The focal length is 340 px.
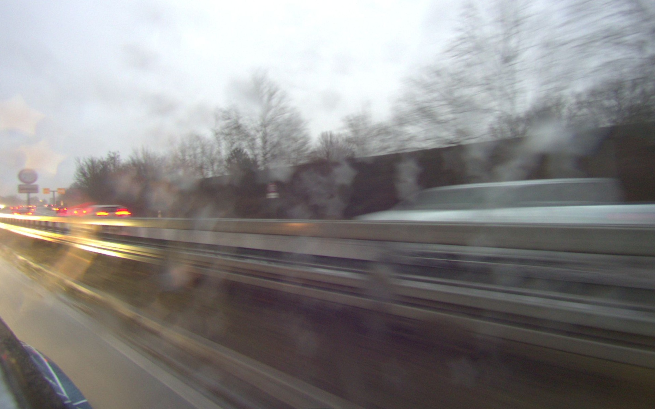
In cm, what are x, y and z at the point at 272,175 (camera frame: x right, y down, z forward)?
(-501, -275, 3414)

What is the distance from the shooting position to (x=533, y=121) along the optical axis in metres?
21.4

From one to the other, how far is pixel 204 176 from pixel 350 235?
43.3 m

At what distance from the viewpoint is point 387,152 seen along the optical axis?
24839 mm

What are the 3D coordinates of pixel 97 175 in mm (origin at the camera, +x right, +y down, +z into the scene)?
(-46860, -5597, 70983)

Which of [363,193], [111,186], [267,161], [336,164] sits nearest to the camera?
[363,193]

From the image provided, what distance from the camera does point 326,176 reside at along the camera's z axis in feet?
84.8

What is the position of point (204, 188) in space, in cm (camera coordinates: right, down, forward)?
(-1473, -177, 4242)

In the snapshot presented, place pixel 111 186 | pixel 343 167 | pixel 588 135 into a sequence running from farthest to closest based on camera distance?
1. pixel 111 186
2. pixel 343 167
3. pixel 588 135

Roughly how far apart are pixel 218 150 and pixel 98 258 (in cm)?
3796

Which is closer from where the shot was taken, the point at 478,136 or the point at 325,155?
the point at 478,136

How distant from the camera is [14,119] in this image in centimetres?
1574

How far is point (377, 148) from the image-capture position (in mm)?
26910

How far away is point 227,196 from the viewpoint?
115 feet

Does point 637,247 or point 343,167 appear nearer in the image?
point 637,247

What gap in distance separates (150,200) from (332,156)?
107ft

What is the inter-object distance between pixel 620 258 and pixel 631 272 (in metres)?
0.10

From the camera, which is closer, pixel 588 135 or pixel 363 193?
pixel 588 135

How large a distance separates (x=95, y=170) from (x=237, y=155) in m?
61.4

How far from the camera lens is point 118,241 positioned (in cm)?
830

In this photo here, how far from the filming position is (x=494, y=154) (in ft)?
72.9

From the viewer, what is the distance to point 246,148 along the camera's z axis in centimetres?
3723

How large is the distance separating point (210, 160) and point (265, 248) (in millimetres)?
33351
